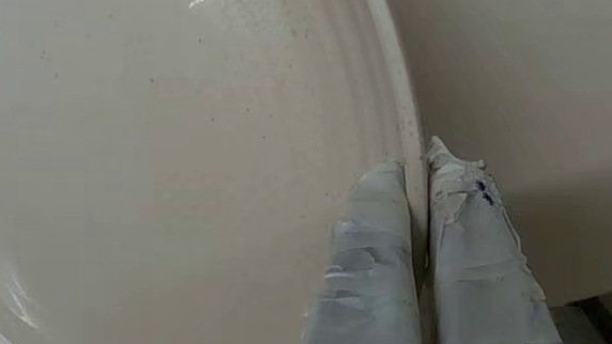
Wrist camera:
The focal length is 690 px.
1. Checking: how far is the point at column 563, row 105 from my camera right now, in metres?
Looks like 0.197 m.
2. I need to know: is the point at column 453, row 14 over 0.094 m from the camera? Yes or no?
yes
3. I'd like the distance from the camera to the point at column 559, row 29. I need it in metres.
It's 0.194 m away.
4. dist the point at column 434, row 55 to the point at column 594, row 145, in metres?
~0.054 m
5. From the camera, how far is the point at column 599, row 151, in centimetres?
I'd say 19.6 cm.
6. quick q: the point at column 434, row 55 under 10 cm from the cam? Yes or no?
no
